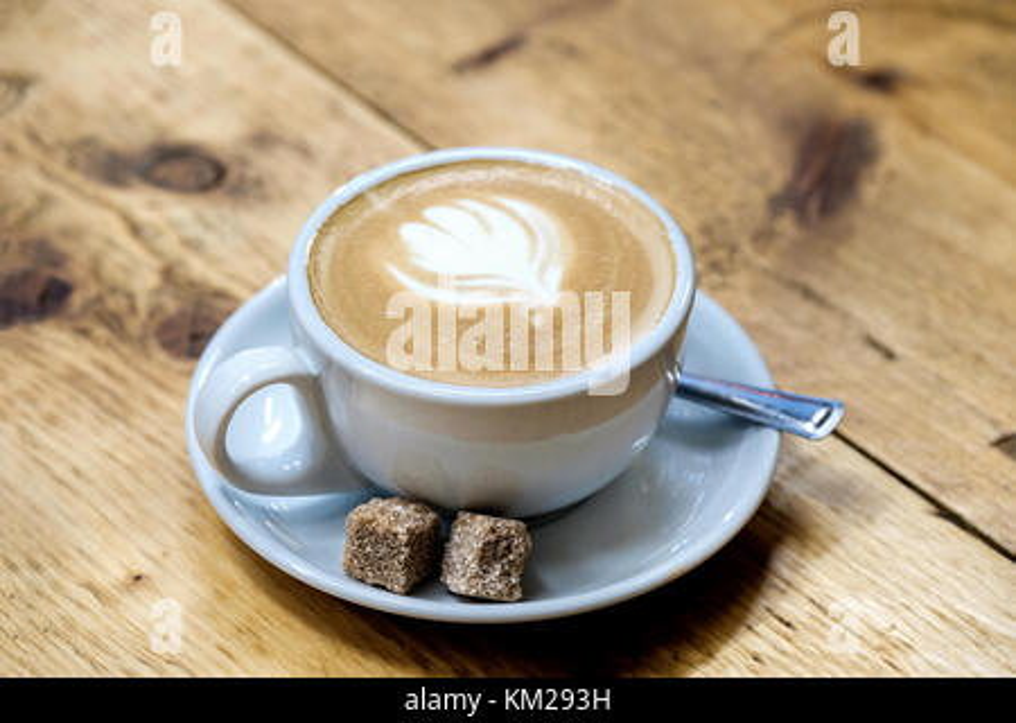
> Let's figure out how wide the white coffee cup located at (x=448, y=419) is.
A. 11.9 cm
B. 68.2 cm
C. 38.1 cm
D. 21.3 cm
A
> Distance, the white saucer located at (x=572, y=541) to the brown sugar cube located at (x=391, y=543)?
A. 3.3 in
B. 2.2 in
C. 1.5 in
B
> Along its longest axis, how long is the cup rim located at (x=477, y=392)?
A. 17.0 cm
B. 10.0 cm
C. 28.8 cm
B
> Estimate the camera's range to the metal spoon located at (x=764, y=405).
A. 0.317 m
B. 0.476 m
B
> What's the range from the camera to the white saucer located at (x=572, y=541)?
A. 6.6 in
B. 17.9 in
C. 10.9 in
B
